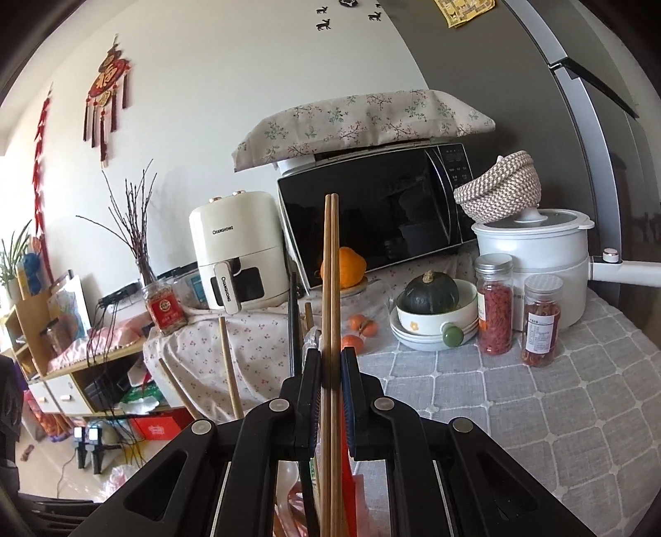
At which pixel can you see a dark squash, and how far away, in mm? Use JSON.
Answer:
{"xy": [432, 306], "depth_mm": 387}

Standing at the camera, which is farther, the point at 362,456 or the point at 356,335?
the point at 356,335

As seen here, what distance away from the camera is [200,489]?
0.147ft

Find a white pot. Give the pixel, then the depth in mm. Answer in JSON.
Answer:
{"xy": [537, 252], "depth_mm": 268}

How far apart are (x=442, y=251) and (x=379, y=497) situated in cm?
51.7

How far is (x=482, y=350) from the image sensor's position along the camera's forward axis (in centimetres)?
34.6

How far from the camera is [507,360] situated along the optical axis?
304 mm

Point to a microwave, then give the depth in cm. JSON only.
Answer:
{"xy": [372, 215], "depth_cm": 51.5}

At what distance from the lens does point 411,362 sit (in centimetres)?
38.6

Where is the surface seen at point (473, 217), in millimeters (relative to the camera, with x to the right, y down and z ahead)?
(247, -130, 386)

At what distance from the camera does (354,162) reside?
1.560ft

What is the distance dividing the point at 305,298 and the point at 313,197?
0.231m

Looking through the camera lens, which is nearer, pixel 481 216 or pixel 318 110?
pixel 481 216

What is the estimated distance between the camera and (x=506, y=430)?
7.87 inches

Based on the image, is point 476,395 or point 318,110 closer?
point 476,395

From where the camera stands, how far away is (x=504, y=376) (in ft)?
0.916

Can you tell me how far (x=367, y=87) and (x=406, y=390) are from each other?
952 millimetres

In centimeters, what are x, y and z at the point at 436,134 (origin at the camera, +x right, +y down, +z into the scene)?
(22.8, -34.4, 44.7)

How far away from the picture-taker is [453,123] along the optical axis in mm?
440

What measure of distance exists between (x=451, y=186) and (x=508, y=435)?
488 millimetres
